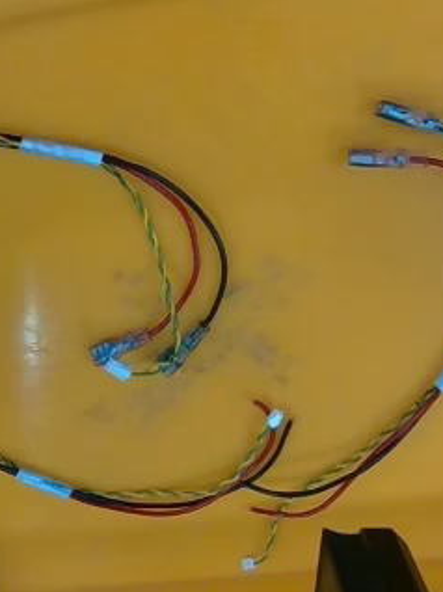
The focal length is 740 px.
pixel (162, 555) compared to pixel (32, 343), nearer: pixel (32, 343)
pixel (363, 518) distance from viewpoint (inches): 12.4
estimated 3D distance, pixel (369, 481) to pixel (252, 388) (inches): 2.7
lens-to-pixel (369, 481) distance (inches): 11.9
pixel (384, 213) or pixel (350, 488) nearer camera: pixel (384, 213)
